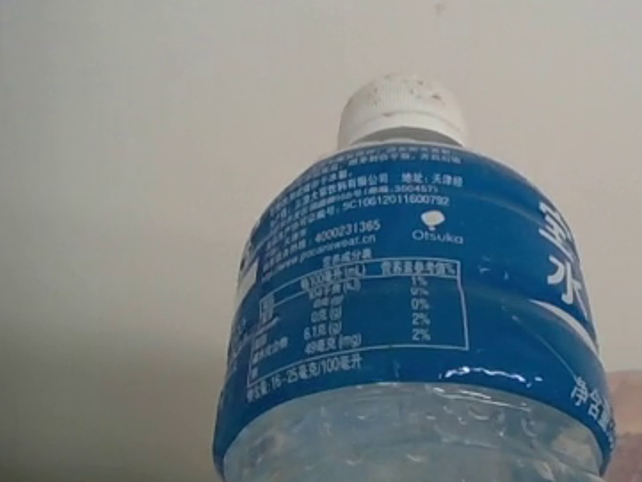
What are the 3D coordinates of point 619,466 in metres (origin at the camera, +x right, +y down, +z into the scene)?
(0.100, 0.076, 0.221)

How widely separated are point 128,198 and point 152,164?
0.090 feet

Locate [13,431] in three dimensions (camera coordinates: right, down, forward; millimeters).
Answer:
(-222, 139, 530)

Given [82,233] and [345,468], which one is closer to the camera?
[345,468]

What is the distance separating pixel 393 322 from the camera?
9.0 centimetres

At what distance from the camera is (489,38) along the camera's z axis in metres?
0.425

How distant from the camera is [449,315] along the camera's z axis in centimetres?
9.0

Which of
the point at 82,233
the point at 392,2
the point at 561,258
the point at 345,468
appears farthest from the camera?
the point at 82,233

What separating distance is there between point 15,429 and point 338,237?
500 millimetres

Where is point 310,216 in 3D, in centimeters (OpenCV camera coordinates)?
(-0.1, -0.4, 11.1)

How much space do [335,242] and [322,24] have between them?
34.1 cm

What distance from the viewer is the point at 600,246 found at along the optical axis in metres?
0.482

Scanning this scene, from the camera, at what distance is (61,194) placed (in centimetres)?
45.8

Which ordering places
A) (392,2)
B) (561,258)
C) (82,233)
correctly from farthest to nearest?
(82,233), (392,2), (561,258)

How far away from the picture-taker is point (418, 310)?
91mm

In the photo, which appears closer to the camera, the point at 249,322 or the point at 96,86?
the point at 249,322

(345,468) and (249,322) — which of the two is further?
(249,322)

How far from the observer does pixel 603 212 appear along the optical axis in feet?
1.549

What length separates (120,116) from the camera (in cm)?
44.0

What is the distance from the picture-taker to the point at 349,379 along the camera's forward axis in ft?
0.287

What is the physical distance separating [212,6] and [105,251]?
17.1 centimetres

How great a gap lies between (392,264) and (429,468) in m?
0.030
